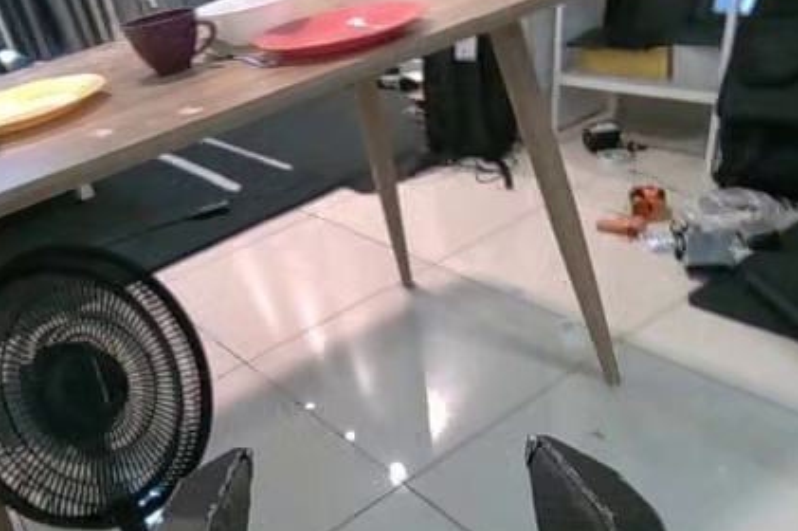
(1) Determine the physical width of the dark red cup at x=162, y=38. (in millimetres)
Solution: About 79 mm across.
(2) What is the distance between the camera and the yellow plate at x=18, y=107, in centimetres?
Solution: Around 91.2 cm.
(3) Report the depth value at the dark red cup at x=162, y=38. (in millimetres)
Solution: Depth: 898 mm.
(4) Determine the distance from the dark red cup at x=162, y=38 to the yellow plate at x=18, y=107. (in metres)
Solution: About 0.189 m, straight-line.
